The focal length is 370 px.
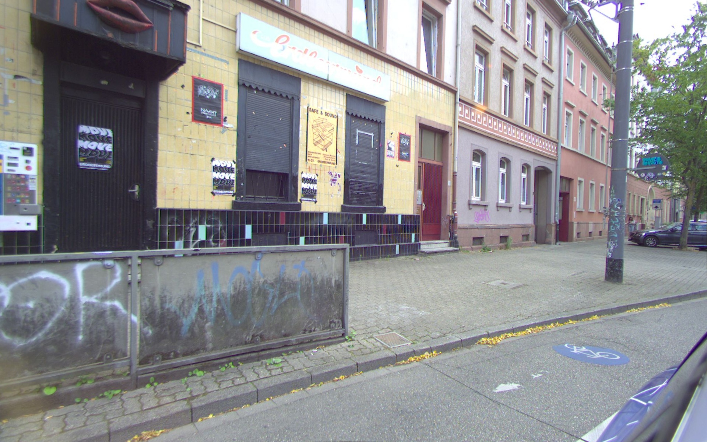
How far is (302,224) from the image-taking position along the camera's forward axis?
25.4 ft

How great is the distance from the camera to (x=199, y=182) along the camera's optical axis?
6353 millimetres

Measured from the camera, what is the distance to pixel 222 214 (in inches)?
255

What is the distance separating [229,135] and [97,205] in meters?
2.35

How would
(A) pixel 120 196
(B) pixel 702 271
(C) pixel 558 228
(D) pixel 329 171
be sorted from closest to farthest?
(A) pixel 120 196
(D) pixel 329 171
(B) pixel 702 271
(C) pixel 558 228

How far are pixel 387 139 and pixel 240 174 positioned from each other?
4312mm

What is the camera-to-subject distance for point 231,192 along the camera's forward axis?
22.1ft

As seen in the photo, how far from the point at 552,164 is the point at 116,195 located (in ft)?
61.4

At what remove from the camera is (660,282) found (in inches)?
322

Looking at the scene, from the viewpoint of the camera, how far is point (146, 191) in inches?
227

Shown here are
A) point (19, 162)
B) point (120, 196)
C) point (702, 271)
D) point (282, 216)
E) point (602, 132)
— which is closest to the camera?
point (19, 162)

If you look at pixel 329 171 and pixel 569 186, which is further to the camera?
pixel 569 186

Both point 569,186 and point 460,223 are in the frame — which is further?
point 569,186

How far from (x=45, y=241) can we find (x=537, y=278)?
29.0 ft

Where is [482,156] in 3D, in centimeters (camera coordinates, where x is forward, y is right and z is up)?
(1359, 498, 215)

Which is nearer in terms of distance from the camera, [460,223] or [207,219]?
[207,219]

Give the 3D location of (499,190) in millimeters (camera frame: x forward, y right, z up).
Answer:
(14089, 5791, 961)

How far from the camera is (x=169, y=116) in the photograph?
5962mm

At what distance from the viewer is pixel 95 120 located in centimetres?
542

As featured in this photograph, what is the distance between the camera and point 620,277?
844 centimetres

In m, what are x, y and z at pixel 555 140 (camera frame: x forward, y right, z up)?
(18.18, 10.27, 3.66)

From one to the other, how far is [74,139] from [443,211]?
9644mm

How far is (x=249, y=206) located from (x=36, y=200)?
122 inches
